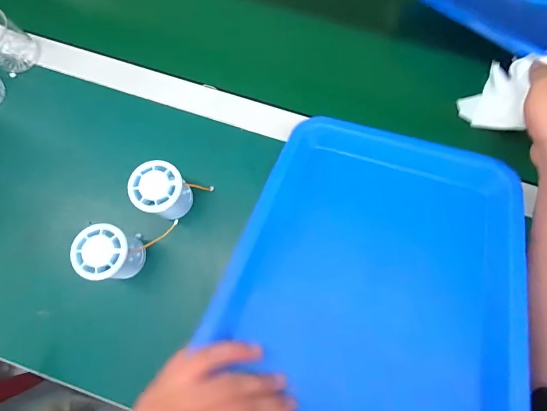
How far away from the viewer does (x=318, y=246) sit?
38.6 cm

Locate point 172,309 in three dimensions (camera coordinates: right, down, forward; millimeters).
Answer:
(-131, 137, 447)

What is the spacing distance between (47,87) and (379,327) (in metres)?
0.539

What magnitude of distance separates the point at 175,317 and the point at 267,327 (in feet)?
0.536

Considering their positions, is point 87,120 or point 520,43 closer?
point 520,43

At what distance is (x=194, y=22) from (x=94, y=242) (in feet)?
1.486

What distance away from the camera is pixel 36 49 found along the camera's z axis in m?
0.496

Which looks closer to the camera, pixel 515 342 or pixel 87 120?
pixel 515 342

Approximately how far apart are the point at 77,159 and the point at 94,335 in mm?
233

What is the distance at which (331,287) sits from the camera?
0.381 metres

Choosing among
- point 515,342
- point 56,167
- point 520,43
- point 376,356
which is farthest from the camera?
point 56,167

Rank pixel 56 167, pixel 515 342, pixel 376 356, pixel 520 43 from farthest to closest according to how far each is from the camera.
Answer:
1. pixel 56 167
2. pixel 520 43
3. pixel 376 356
4. pixel 515 342

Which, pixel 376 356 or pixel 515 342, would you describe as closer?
pixel 515 342

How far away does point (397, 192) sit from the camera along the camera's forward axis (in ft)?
1.283

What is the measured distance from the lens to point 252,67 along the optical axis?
607mm

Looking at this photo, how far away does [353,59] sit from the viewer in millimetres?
558

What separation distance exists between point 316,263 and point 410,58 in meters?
0.350

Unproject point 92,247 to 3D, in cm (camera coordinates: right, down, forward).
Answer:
(-18.6, 4.4, 36.1)

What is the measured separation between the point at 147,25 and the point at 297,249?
1.924ft

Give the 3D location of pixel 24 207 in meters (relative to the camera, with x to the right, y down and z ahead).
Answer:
(-0.323, 0.004, 0.465)

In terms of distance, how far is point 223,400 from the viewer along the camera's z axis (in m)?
0.234

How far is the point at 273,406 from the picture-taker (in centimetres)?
24.7

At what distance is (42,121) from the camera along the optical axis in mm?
486
